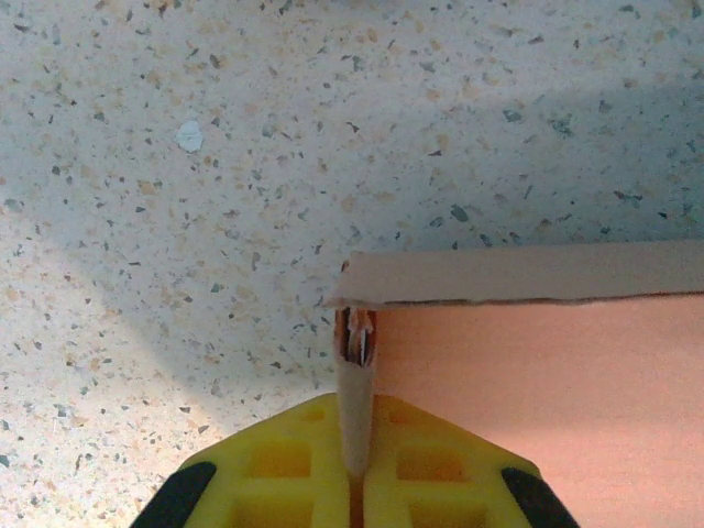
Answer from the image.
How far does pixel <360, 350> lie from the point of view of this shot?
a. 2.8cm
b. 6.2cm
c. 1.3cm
b
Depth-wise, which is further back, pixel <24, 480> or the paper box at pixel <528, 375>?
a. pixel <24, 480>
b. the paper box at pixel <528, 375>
a
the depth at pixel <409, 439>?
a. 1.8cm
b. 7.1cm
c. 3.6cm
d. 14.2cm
b
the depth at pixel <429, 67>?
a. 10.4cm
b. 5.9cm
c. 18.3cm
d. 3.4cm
a
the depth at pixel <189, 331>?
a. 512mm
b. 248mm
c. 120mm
c
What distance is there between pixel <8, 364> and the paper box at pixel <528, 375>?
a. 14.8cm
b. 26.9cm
a
